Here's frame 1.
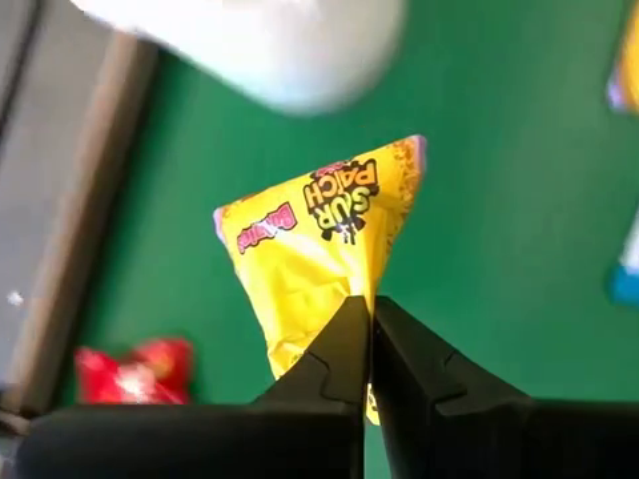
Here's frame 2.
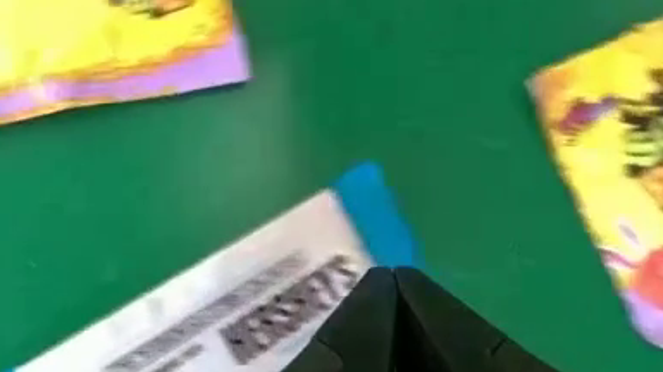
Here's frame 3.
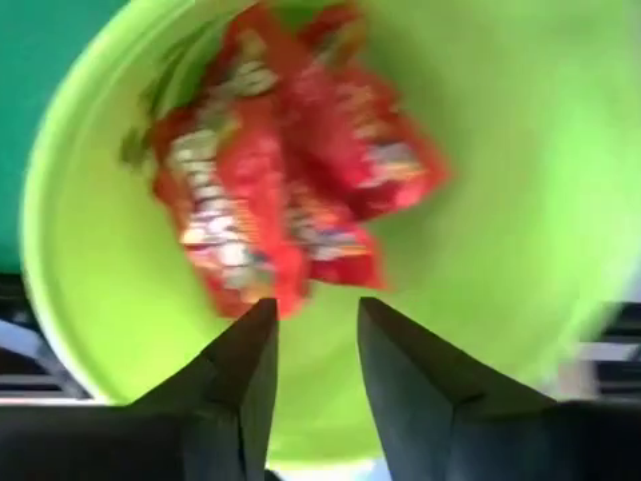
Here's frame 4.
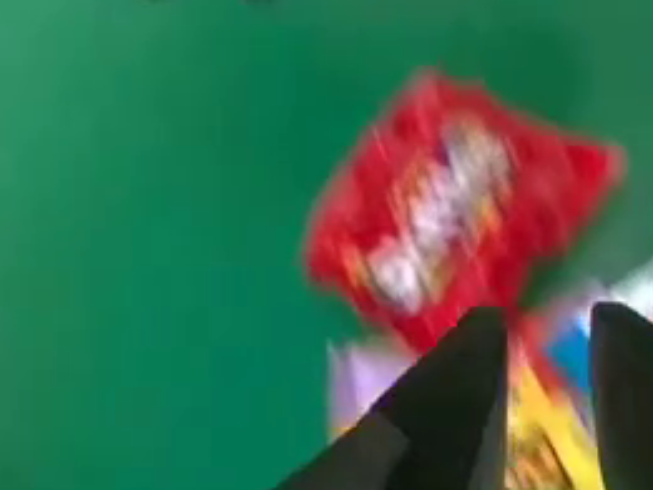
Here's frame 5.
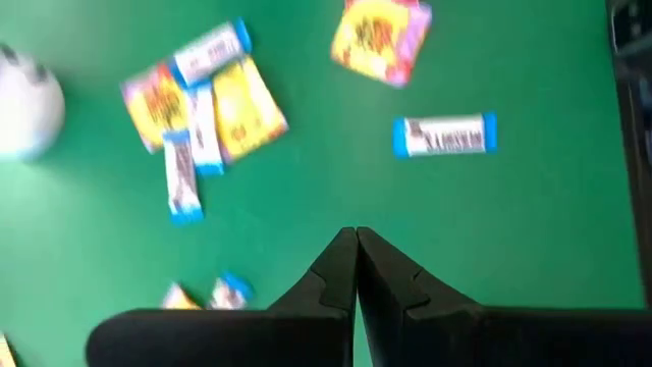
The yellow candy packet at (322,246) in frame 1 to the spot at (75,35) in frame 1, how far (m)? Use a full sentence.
distance from the yellow candy packet at (322,246) in frame 1 to the spot at (75,35) in frame 1 is roughly 1.66 m
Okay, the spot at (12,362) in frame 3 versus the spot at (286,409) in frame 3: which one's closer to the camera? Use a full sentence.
Of the spot at (286,409) in frame 3 and the spot at (12,362) in frame 3, the one nearer the lens is the spot at (286,409) in frame 3.
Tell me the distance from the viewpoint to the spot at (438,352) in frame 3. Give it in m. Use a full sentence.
The spot at (438,352) in frame 3 lies at roughly 0.08 m from the camera.
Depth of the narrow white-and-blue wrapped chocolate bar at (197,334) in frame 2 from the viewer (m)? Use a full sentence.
The camera's distance to the narrow white-and-blue wrapped chocolate bar at (197,334) in frame 2 comes out to 0.11 m.
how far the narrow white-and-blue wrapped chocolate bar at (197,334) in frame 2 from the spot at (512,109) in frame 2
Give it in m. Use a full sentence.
The direct distance between the narrow white-and-blue wrapped chocolate bar at (197,334) in frame 2 and the spot at (512,109) in frame 2 works out to 0.10 m.
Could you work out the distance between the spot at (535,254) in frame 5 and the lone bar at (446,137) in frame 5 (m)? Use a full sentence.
Taking depth into account, the spot at (535,254) in frame 5 and the lone bar at (446,137) in frame 5 are 0.13 m apart.
